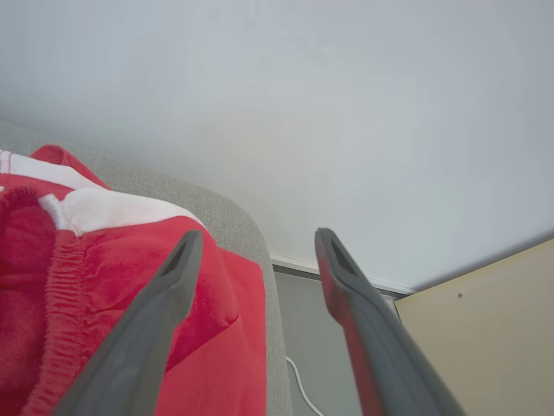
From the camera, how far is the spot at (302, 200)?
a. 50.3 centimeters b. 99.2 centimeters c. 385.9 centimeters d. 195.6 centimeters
a. 50.3 centimeters

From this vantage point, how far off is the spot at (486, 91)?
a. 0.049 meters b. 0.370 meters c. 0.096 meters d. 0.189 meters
b. 0.370 meters

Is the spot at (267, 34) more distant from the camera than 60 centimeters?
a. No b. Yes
a. No

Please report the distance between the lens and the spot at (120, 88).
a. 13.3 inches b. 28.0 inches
a. 13.3 inches

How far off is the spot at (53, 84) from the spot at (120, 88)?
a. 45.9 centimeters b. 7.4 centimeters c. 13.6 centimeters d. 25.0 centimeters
b. 7.4 centimeters

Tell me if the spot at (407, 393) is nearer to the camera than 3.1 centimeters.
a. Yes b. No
b. No

